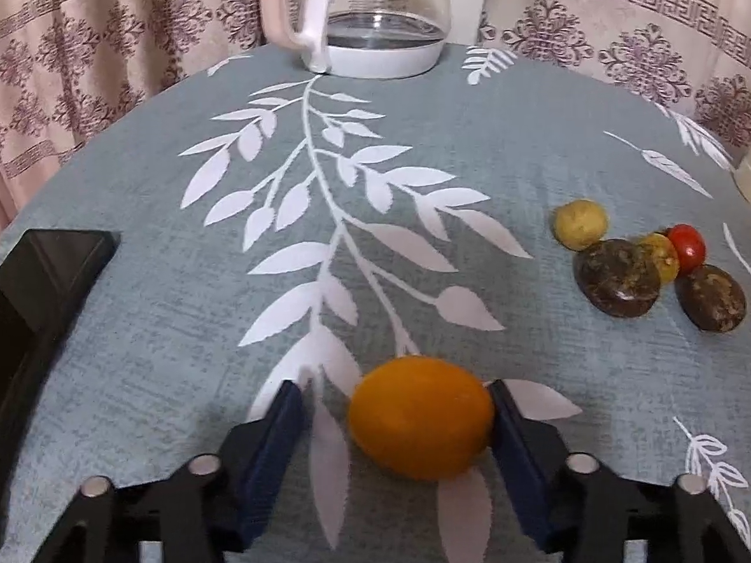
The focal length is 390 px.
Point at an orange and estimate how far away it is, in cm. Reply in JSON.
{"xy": [420, 415], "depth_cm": 9.6}
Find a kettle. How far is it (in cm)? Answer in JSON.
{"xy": [374, 16], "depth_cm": 29.6}
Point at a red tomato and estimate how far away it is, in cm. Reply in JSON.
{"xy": [688, 243], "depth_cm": 17.4}
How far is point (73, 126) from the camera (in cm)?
61.3
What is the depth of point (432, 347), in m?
0.143
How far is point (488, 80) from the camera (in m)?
0.334
